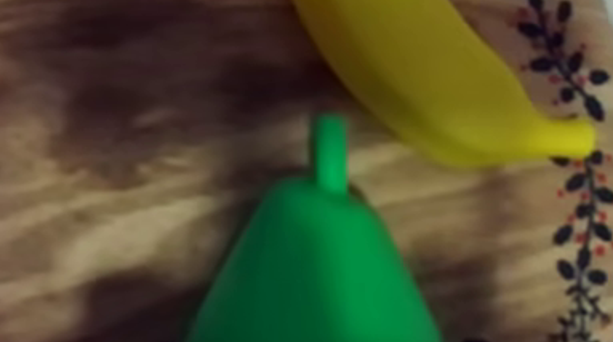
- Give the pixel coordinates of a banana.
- column 413, row 48
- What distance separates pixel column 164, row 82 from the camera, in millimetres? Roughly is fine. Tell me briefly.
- Estimated at 157 millimeters.
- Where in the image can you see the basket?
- I can't find the basket in this picture.
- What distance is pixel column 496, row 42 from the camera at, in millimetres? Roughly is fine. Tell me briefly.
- Somewhere near 163 millimeters.
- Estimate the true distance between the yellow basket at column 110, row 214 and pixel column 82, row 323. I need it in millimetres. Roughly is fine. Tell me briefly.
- I can't find the yellow basket in this picture.
